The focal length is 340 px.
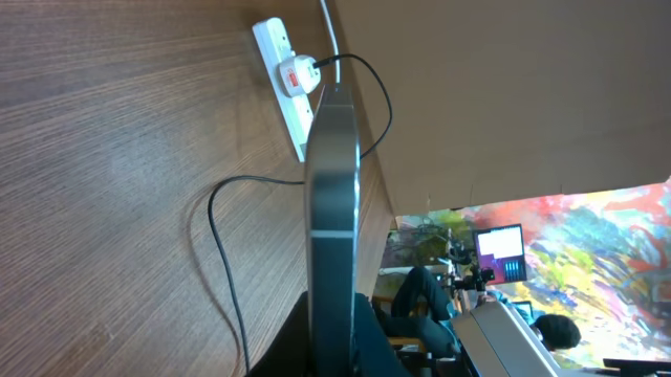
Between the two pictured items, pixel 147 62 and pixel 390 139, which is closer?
pixel 147 62

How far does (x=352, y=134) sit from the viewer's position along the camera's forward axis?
6.0cm

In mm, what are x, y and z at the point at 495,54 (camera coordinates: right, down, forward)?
(351, -297, 742)

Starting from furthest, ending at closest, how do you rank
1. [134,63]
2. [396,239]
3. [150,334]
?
1. [396,239]
2. [134,63]
3. [150,334]

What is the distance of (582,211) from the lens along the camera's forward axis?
2.29 metres

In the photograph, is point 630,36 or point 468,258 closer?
point 630,36

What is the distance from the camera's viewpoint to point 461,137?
0.85 meters

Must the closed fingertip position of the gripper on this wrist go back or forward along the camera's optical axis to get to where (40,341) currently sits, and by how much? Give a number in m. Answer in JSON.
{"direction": "forward", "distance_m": 0.104}

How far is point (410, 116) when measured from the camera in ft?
2.82

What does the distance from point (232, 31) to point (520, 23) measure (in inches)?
24.04

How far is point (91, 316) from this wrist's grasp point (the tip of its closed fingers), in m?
0.22

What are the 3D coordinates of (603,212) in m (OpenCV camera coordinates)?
(1.799, 0.150, 2.261)

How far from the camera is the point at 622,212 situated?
222.9 cm

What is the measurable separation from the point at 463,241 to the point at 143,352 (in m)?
2.50

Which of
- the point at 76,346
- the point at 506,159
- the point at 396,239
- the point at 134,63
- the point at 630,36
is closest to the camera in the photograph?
the point at 76,346

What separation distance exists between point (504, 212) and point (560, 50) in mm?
1925

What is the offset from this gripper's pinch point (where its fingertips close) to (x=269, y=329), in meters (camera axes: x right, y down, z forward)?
(-0.077, 0.132, 0.305)

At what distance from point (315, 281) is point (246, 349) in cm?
34.6

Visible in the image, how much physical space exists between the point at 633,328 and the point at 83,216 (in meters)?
3.39

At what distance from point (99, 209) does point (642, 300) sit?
3259mm

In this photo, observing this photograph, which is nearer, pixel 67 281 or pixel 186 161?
pixel 67 281

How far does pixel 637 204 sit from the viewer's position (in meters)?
2.19

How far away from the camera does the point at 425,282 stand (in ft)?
5.63

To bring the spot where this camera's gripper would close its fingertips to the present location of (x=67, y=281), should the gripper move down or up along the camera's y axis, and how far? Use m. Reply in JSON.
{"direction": "down", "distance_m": 0.025}

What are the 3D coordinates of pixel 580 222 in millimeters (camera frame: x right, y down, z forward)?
(1686, 226, 2321)

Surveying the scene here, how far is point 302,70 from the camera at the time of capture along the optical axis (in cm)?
45.2

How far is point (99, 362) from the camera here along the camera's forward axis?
226 millimetres
